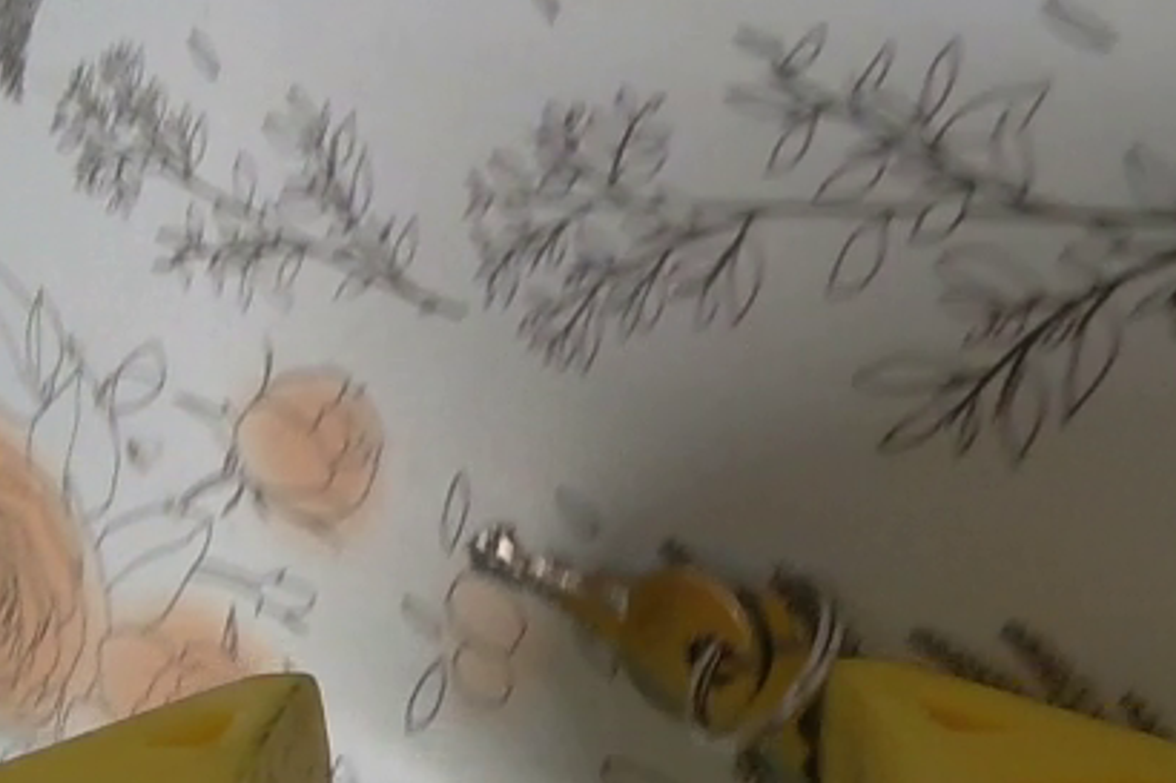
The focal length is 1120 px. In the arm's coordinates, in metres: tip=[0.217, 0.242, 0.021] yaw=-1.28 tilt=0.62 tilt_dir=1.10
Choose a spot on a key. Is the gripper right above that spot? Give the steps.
Key: at (664, 635)
Where the gripper would land: (628, 679)
Offset right in the picture ≈ 0.004 m
Offset up in the picture ≈ 0.005 m
Picture right, in the arm's axes = (cos(yaw), sin(yaw)) = (cos(-1.28), sin(-1.28)) = (0.287, -0.958)
Picture up, in the arm's axes = (-sin(yaw), cos(yaw)) = (0.958, 0.287)
Move = offset right × picture right + offset up × picture up = 0.004 × (0.287, -0.958) + 0.005 × (0.958, 0.287) = (0.006, -0.002) m
New position = tip + move = (0.217, 0.242) + (0.006, -0.002) = (0.223, 0.240) m
Distance to move = √(0.006² + (-0.002)²) = 0.006 m
Lined up (within 0.02 m)? 0.006 < 0.02, so yes
